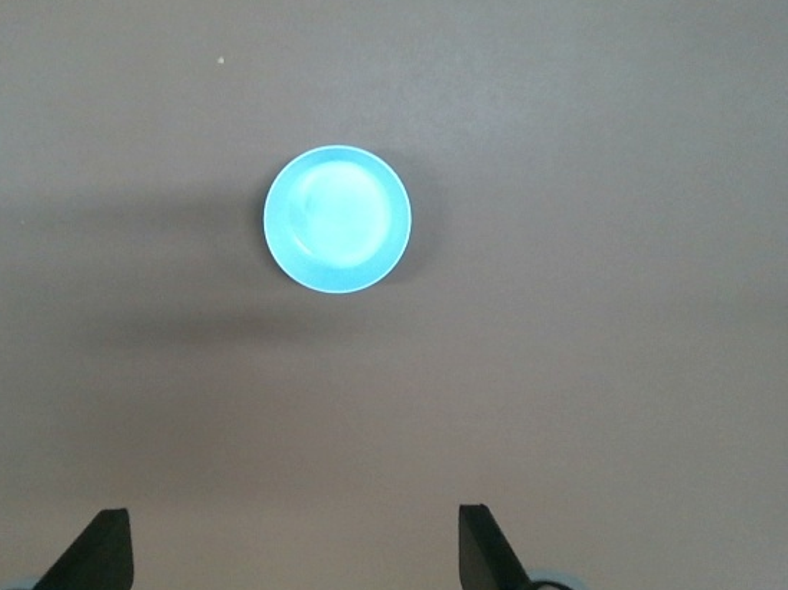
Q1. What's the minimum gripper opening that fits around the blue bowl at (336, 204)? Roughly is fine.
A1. 5 in

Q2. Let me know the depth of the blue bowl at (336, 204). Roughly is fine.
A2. 19 in

